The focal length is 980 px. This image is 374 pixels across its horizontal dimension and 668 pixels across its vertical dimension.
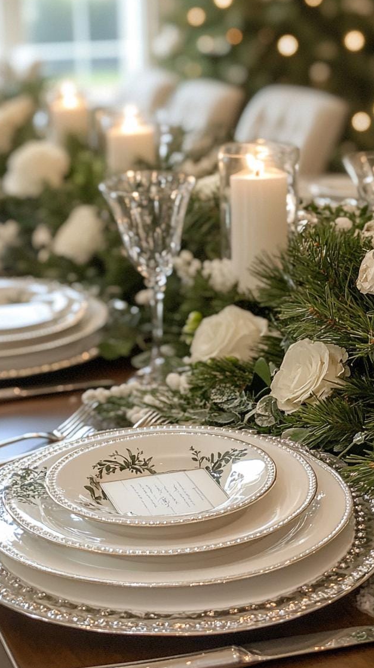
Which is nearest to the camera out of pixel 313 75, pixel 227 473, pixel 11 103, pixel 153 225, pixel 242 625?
pixel 242 625

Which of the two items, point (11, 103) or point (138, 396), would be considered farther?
point (11, 103)

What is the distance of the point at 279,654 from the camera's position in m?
0.60

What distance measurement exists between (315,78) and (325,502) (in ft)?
13.4

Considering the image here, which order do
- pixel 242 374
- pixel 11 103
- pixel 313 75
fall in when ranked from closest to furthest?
pixel 242 374 → pixel 11 103 → pixel 313 75

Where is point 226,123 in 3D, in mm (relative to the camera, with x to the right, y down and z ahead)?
(146, -776, 3597)

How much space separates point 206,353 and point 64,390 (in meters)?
0.25

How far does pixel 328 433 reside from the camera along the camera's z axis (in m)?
0.79

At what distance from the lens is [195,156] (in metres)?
1.61

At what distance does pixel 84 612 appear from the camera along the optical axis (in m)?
0.61

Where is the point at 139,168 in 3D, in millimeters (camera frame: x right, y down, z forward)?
(-75, -262, 1547)

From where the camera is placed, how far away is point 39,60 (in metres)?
4.46

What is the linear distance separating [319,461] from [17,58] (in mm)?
4924

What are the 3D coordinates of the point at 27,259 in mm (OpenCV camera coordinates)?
(-281, -131, 1733)

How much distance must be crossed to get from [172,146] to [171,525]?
1057mm

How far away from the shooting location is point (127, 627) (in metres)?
0.59

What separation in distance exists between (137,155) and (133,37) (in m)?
4.48

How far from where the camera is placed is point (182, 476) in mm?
742

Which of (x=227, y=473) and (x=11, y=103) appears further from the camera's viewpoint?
(x=11, y=103)

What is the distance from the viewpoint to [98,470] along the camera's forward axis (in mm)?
739

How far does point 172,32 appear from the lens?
16.3 feet

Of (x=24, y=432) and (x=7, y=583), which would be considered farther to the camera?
(x=24, y=432)

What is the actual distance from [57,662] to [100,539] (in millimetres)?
85
